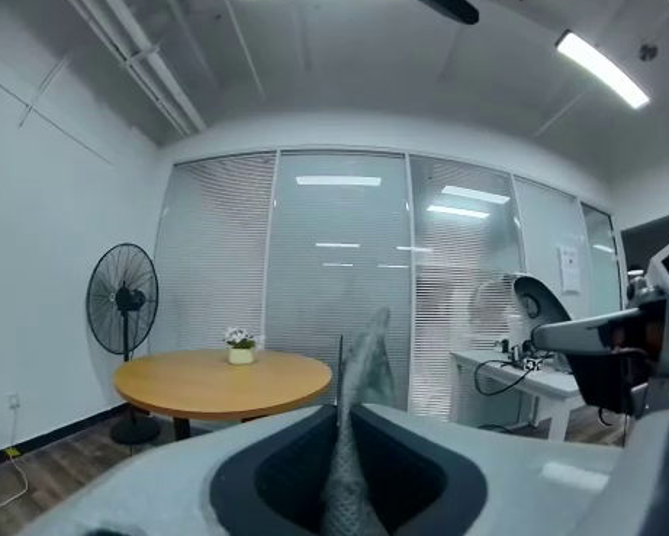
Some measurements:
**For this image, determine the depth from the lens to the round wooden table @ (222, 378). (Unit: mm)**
751mm.

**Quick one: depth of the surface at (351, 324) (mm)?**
1532mm.

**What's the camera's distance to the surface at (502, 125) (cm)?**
194.3cm.

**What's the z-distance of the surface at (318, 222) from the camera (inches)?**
66.6in.

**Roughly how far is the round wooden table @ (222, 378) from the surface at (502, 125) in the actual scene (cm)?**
338.1cm.

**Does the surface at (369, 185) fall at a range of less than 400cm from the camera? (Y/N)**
Y.

